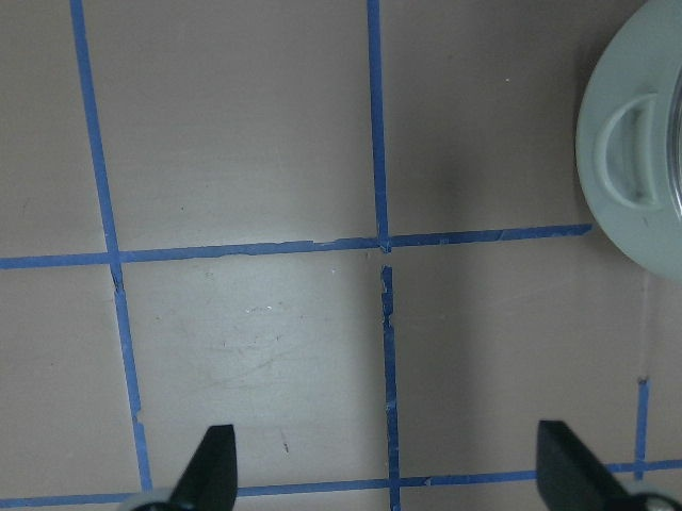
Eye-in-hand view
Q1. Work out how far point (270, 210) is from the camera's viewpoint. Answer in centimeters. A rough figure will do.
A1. That's 43 cm.

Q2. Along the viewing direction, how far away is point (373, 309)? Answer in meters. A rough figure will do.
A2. Depth: 0.45 m.

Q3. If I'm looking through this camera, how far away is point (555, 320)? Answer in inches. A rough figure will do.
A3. Its depth is about 18 in.

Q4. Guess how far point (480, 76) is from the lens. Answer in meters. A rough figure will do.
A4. Approximately 0.41 m.

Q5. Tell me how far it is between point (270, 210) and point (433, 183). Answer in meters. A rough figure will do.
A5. My estimate is 0.14 m.

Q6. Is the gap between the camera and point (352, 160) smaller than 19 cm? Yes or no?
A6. no

